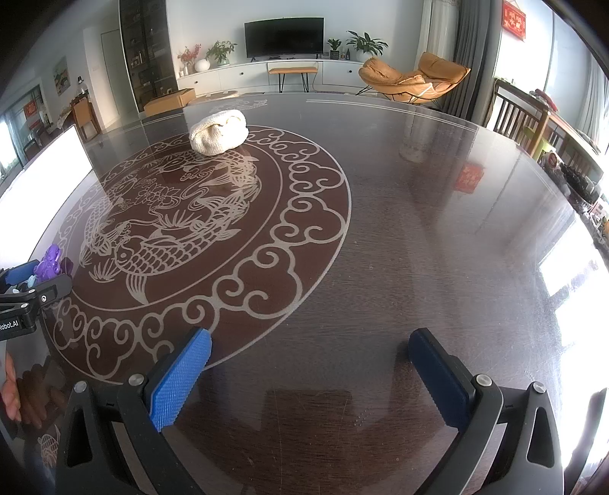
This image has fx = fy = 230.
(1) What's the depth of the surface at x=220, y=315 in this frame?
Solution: 11.2cm
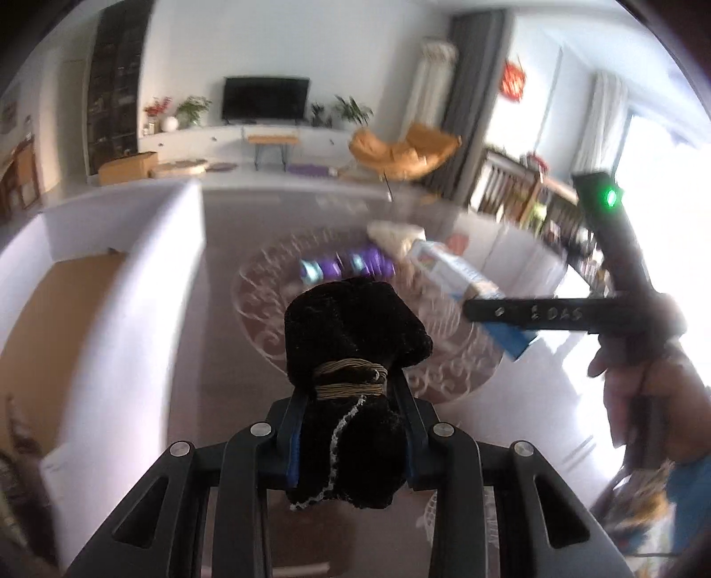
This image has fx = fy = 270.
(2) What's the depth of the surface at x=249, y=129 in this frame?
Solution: 202.8cm
